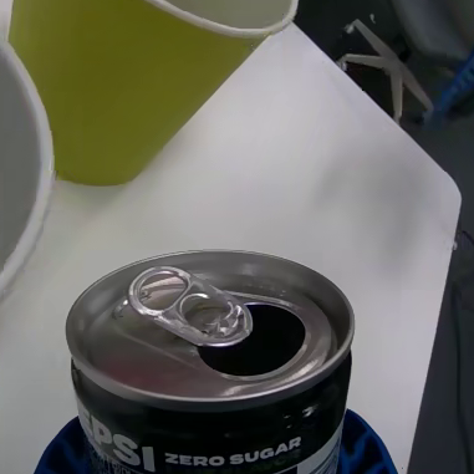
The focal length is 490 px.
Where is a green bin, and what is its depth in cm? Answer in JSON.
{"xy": [125, 52], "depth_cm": 31.8}
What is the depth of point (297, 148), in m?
0.680
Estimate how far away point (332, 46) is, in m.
2.620
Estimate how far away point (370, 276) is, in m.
0.638
